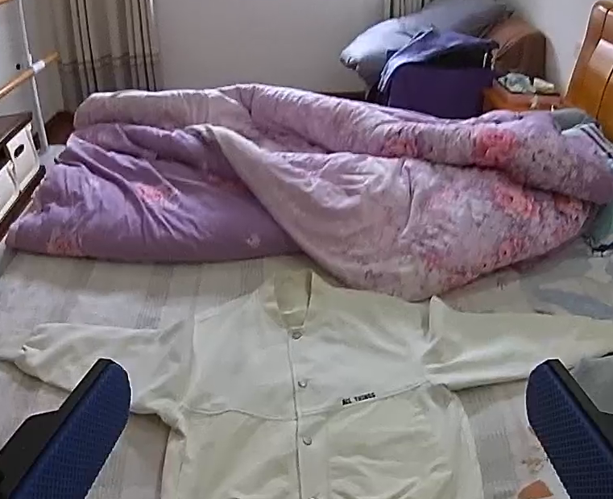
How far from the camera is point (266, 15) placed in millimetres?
3177

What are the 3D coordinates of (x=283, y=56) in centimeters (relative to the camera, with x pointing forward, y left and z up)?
(331.5, 16.9, 136.8)

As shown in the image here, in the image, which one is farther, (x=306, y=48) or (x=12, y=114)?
(x=306, y=48)

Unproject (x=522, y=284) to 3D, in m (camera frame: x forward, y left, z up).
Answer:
(1.148, -0.537, -0.090)

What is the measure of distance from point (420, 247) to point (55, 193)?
1022 mm

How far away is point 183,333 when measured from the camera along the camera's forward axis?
102.4 cm

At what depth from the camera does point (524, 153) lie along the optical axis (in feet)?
3.78

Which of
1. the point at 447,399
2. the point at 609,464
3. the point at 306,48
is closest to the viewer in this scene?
the point at 609,464

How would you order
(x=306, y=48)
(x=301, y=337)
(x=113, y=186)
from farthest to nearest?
(x=306, y=48), (x=113, y=186), (x=301, y=337)

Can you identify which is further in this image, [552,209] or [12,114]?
[12,114]

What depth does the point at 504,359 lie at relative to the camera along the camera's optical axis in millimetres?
954

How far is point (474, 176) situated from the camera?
1.23 metres

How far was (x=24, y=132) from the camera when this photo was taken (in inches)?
94.01

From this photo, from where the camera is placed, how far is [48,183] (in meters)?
1.32

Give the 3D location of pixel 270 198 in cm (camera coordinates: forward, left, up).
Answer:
(124.2, 9.2, 12.8)

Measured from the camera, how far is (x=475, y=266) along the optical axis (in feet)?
3.63

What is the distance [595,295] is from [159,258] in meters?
1.11

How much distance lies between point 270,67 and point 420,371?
2900 millimetres

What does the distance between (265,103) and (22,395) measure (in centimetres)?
124.1

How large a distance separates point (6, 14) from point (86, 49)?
0.71 meters

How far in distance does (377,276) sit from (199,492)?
24.34 inches

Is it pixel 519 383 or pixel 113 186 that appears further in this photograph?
pixel 113 186

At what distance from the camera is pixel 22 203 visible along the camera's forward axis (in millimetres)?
2397
